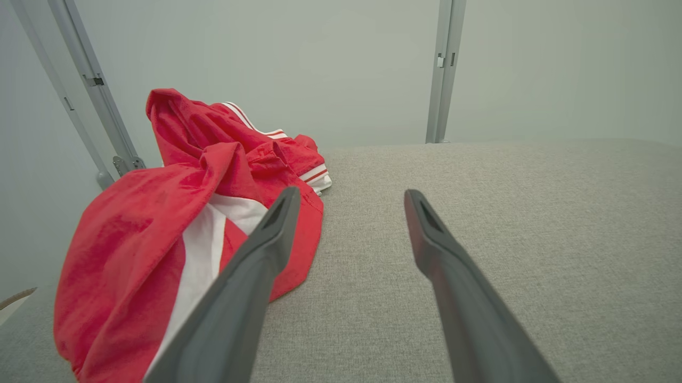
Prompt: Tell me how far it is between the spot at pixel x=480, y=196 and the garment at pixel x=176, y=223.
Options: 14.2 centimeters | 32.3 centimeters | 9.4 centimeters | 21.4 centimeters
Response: 32.3 centimeters

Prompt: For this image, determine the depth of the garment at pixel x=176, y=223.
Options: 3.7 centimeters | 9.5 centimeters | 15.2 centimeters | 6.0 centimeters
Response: 15.2 centimeters

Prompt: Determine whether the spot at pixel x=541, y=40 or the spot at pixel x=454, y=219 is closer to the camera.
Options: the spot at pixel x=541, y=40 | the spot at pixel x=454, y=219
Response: the spot at pixel x=454, y=219

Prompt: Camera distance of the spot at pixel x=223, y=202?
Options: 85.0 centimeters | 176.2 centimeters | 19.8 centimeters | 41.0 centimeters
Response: 19.8 centimeters

